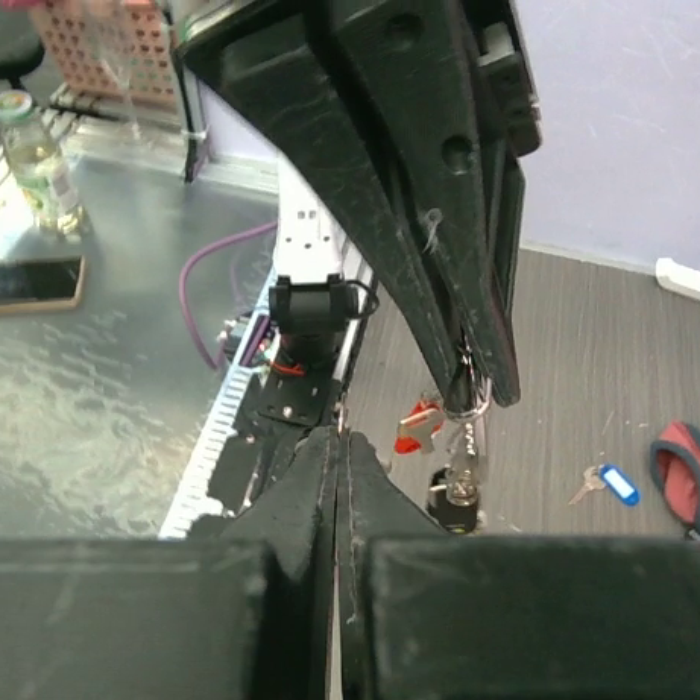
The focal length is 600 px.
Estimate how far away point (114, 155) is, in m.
0.882
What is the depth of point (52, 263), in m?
0.745
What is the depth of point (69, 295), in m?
0.718
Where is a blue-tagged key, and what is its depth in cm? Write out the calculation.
Pixel: (620, 485)
Edges: (601, 466), (636, 501)
Apparent size = √((636 - 601)² + (501 - 466)²) = 49 px
True size ≈ 4.9 cm
Distance = focal length · true size / apparent size = 600 · 4.9 / 49 = 60.0 cm
